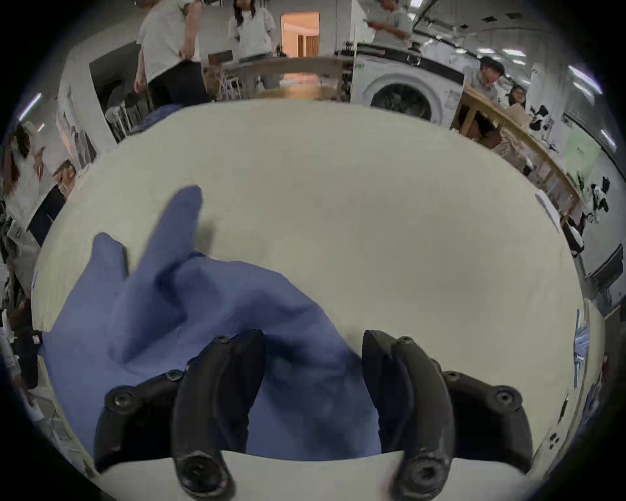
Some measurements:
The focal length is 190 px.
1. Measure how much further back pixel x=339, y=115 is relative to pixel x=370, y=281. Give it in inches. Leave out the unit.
9.1
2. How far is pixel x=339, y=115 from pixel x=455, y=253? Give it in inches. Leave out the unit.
16.0
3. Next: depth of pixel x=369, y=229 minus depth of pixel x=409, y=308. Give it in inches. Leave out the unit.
1.6
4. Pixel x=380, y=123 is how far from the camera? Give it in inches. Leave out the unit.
14.1
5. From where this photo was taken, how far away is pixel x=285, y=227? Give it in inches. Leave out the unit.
6.9
